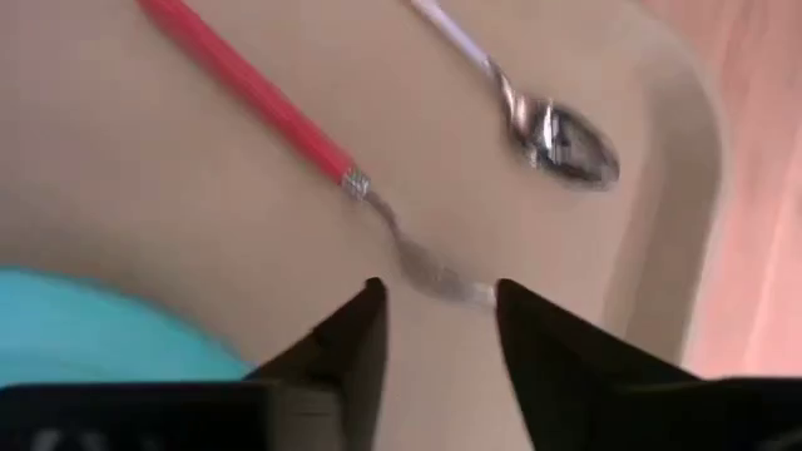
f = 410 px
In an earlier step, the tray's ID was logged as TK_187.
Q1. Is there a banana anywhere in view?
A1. No, there isn't.

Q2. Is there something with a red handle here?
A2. Yes, one of the utensils has a red handle.

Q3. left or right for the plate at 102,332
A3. left

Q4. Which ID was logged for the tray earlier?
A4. TK_187

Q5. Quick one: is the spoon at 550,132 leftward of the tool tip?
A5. no

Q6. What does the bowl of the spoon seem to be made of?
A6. It seems to be made of shiny metal.

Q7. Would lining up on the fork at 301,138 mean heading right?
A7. no

